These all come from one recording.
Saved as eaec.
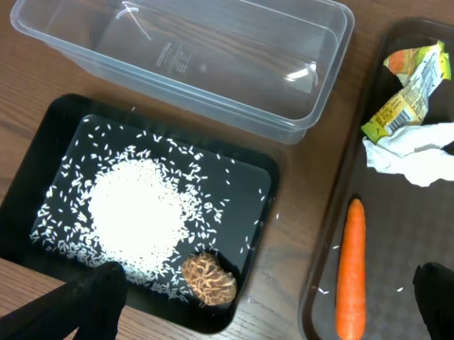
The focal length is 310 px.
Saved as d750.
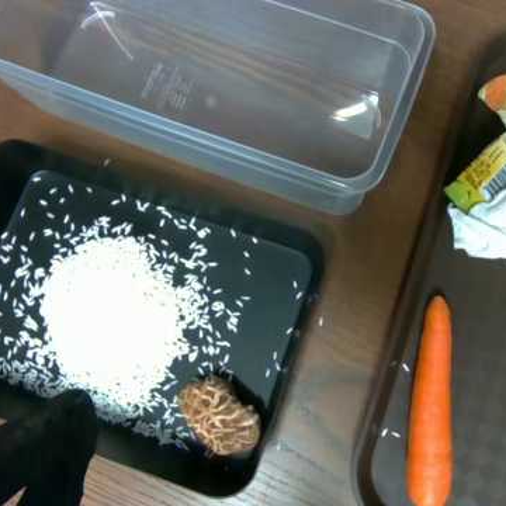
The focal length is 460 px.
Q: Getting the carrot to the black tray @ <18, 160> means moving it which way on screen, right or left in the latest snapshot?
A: left
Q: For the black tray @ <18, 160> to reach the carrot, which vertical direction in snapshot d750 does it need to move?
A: down
